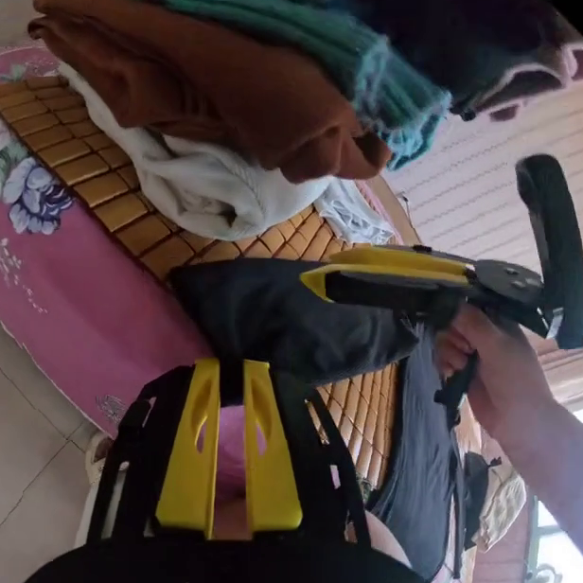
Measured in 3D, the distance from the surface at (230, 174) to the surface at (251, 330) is 5 inches.
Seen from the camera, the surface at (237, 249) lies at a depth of 10 inches.
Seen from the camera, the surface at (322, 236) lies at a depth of 17 inches.
